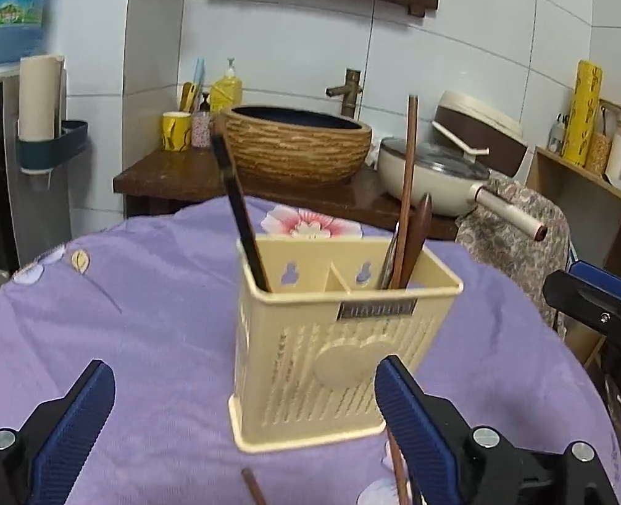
Q: Is pixel (530, 397) farther from the camera than pixel (56, 40), or is it the other way around?
A: pixel (56, 40)
Q: How far off is pixel (44, 379) from whoever took this picture?
A: 265 millimetres
Q: What's the distance between pixel (44, 379) and pixel (56, 40)?
A: 819 millimetres
Q: Compute the depth of pixel (276, 133) in camera coordinates.
A: 764 millimetres
